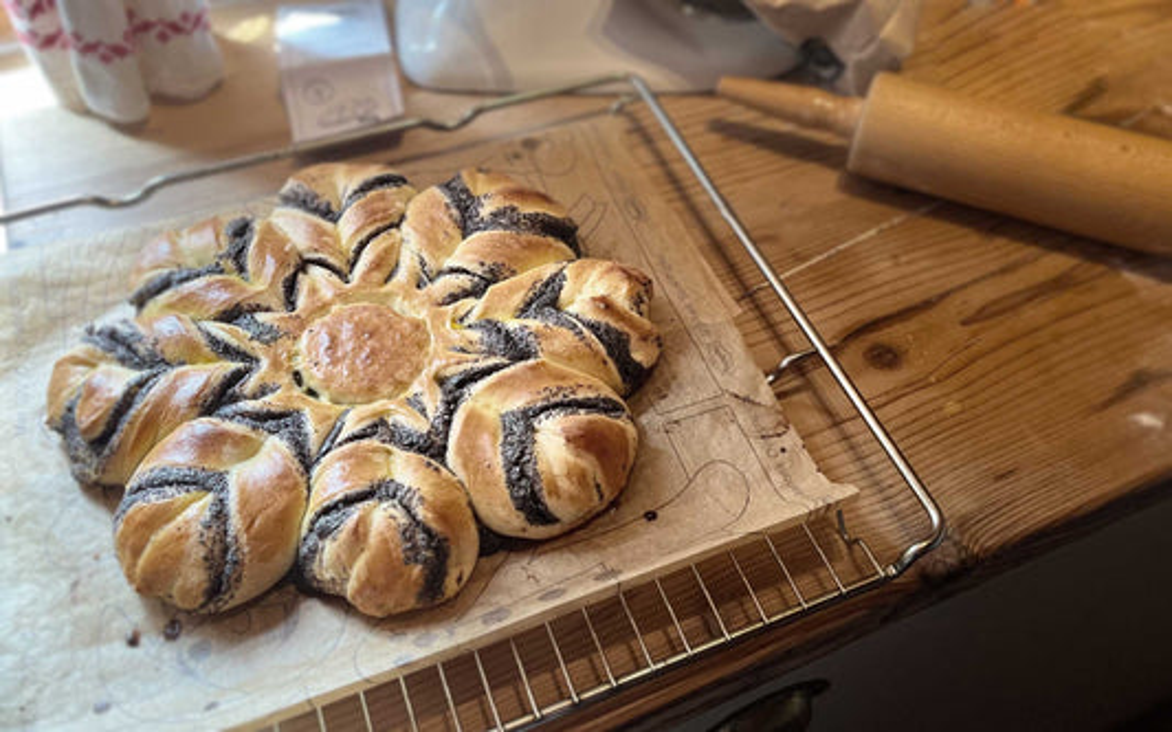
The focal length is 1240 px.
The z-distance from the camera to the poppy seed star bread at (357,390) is 0.602m.
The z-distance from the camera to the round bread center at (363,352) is 0.611m.
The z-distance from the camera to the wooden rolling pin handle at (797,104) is 0.776m.
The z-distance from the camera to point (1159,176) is 0.704m.
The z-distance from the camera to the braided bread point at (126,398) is 0.598m.
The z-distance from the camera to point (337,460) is 0.569m.
